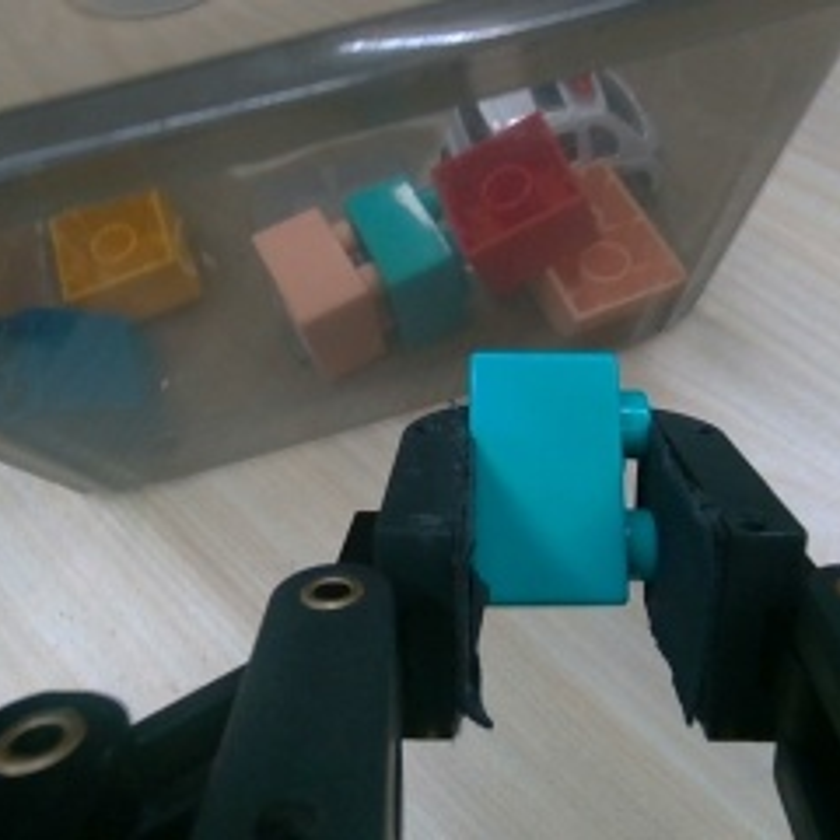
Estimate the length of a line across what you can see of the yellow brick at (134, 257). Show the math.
Physical size ≈ 2.0 cm
Edges: (56, 276), (182, 246)
Size in the image = sqrt((182 - 56)^2 + (276 - 246)^2) = 130 px
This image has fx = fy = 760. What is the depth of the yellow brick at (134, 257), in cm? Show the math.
Distance from the camera = focal length * physical size / size in the image = 760 * 2.0 / 130 = 11.7 cm
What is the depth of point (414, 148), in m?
0.113
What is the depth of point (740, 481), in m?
0.084
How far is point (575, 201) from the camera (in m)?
0.143
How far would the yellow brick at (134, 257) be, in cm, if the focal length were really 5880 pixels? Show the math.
Distance from the camera = focal length * physical size / size in the image = 5880 * 2.0 / 130 = 90.5 cm
